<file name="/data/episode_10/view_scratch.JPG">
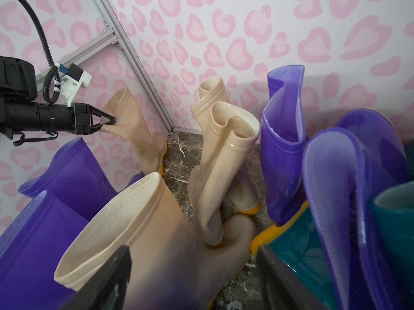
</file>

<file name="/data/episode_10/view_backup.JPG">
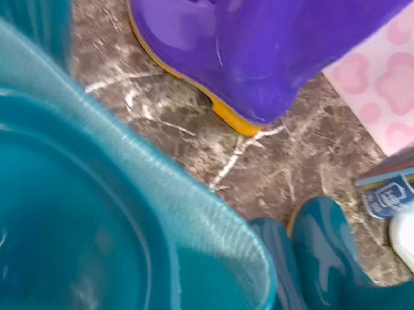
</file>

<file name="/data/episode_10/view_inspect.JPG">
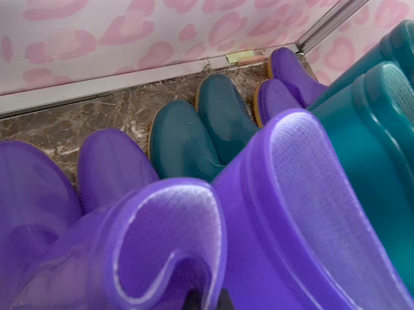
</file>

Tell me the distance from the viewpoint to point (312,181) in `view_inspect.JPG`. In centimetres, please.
approximately 10.8 centimeters
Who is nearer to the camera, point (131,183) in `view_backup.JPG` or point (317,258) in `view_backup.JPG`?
point (131,183) in `view_backup.JPG`
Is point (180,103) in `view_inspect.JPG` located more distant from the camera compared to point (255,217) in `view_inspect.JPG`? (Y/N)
Y
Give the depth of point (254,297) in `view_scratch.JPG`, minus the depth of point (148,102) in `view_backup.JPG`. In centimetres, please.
-11.5 centimeters
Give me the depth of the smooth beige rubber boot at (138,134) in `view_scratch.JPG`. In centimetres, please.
approximately 49.5 centimeters
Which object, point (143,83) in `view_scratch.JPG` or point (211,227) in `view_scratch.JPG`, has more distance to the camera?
point (143,83) in `view_scratch.JPG`
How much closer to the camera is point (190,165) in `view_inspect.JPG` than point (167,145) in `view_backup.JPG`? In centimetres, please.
9.0 centimeters
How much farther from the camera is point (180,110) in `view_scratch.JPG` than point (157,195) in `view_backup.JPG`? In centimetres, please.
62.6 centimeters
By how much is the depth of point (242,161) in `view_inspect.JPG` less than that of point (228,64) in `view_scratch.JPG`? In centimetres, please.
35.6 centimeters
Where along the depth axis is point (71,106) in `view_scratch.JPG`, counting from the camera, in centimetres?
approximately 36.1 centimeters
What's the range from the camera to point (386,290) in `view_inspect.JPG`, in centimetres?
approximately 11.0 centimeters
